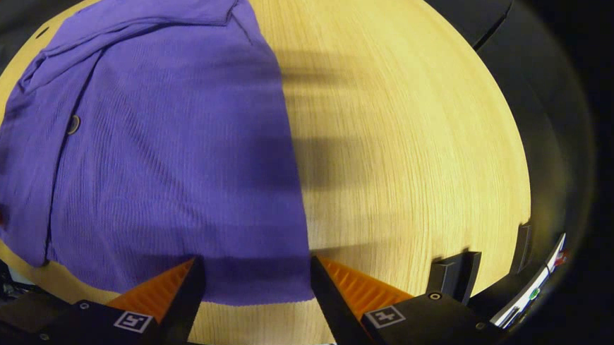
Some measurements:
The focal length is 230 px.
Q: At what distance from the camera does the surface at <344, 221> appear?
A: 5.8 inches
Q: Distance from the surface at <344, 221> to the surface at <238, 143>?
A: 3.6 inches
Q: Estimate, in the real 3D scene, the distance from the surface at <220, 188> to the surface at <215, 35>.
A: 6.5 inches
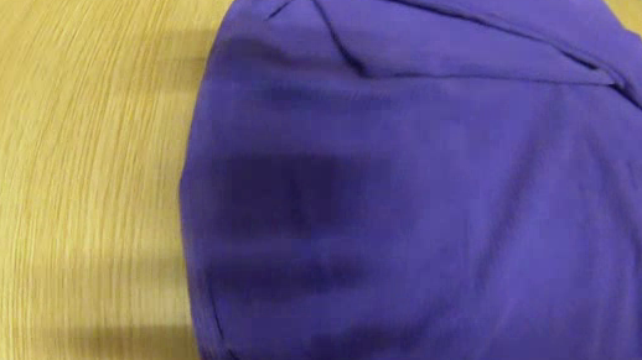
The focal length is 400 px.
Q: At what distance from the camera does the surface at <286, 149> appear?
A: 6.7 inches
Q: Distance from the surface at <32, 219> to the surface at <340, 141>?
A: 5.8 inches
Q: Estimate, in the real 3D scene, the distance from the surface at <490, 207> to the surface at <286, 149>.
A: 3.9 inches
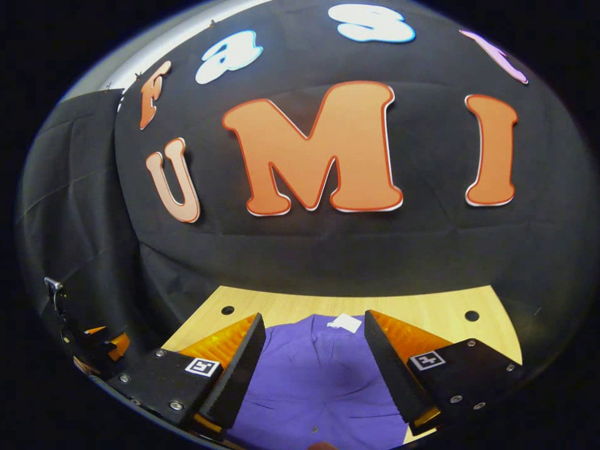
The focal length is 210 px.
Q: At what distance from the camera does the surface at <139, 279> appear?
A: 25.5 inches
Q: Distance from the surface at <211, 294> to the surface at <139, 279>?
A: 14.0 inches
Q: Estimate, in the real 3D scene, the distance from the surface at <437, 264> to the surface at <445, 309>.
A: 7.7 inches
